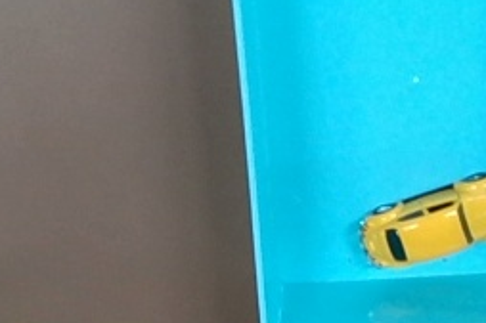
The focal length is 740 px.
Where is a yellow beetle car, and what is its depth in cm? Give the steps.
Location: (437, 220)
Endpoints: (426, 194), (448, 257)
Apparent span = √((448 − 426)² + (257 − 194)²) = 67 px
Actual span ≈ 4.8 cm
Distance = focal length × actual span / apparent span = 740 × 4.8 / 67 = 53.0 cm
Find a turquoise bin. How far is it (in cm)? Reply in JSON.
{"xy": [255, 115], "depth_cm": 49.5}
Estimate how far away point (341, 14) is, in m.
0.535
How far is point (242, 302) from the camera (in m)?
0.600
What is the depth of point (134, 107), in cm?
57.3
